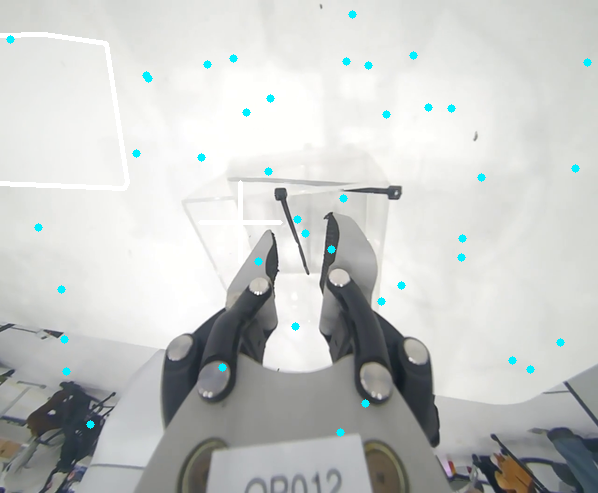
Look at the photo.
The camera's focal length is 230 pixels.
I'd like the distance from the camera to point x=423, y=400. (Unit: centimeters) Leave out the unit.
6.3
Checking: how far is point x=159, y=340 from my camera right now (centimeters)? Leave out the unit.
27.3
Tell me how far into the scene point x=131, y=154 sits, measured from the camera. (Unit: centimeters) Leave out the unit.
12.9
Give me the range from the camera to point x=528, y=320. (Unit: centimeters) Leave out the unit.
16.5
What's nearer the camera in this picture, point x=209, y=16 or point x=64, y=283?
point x=209, y=16
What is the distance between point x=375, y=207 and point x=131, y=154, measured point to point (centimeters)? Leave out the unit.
15.5
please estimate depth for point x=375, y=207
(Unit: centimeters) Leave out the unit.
12.8
